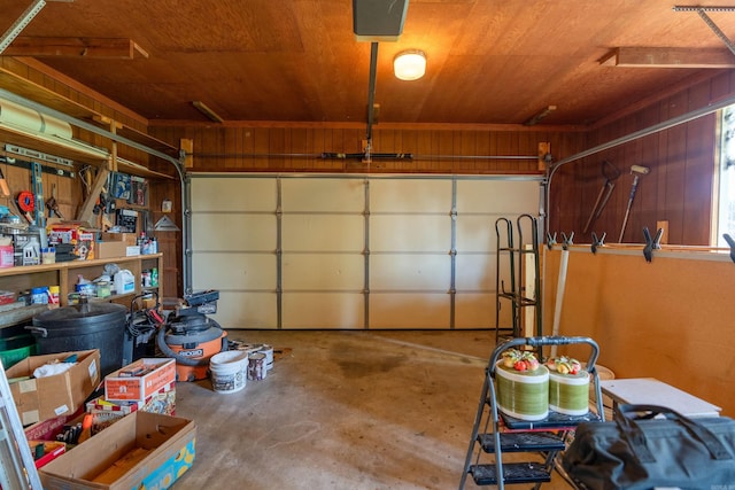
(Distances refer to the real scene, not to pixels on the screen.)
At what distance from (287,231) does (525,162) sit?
11.2ft

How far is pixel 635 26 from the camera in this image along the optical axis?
2256 mm

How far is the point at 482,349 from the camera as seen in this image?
3.65 m

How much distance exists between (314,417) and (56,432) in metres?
1.51

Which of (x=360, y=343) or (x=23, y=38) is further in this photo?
(x=360, y=343)

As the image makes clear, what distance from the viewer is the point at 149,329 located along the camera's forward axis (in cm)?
295

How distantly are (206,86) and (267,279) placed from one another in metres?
2.35

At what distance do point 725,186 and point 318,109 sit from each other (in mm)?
3970

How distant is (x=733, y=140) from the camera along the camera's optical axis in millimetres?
2639

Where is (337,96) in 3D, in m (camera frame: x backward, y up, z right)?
(-3.51, 1.62, -0.33)

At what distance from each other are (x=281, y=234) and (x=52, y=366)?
2632 mm

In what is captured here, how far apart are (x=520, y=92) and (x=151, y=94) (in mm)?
3939

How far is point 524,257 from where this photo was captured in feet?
10.7

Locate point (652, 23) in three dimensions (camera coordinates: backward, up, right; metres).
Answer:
(-2.21, 1.53, 1.97)

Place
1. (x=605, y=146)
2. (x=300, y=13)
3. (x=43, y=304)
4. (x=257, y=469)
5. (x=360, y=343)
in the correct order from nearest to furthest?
(x=257, y=469) < (x=300, y=13) < (x=43, y=304) < (x=605, y=146) < (x=360, y=343)

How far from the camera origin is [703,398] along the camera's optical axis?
1.66m

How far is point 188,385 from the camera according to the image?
9.06ft

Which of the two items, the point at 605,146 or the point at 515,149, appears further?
the point at 515,149

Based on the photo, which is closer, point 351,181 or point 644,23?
point 644,23

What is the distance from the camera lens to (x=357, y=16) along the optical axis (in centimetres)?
168

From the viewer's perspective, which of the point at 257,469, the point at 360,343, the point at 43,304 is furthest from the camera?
the point at 360,343

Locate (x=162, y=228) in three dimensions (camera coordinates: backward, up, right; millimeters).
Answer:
(-4230, 212, -2708)

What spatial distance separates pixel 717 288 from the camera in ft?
5.26
